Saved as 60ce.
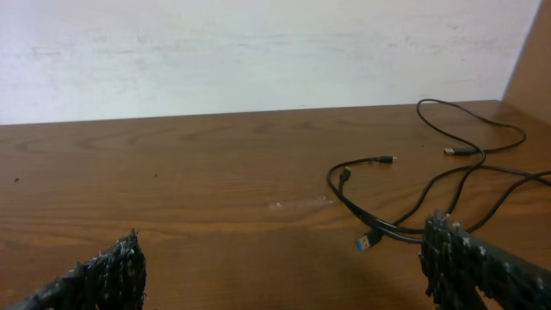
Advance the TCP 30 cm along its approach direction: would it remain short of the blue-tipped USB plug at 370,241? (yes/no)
no
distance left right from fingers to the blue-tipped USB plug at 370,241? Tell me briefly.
Close to 10.4 cm to the right.
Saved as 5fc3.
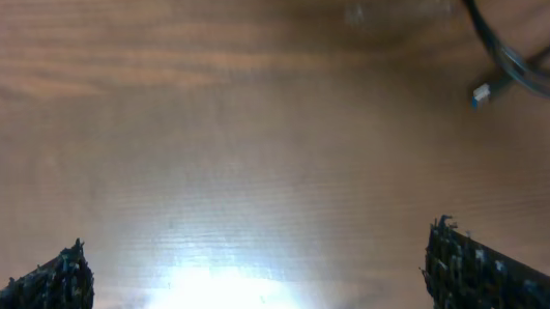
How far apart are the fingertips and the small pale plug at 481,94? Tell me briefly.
approx 25.6 cm
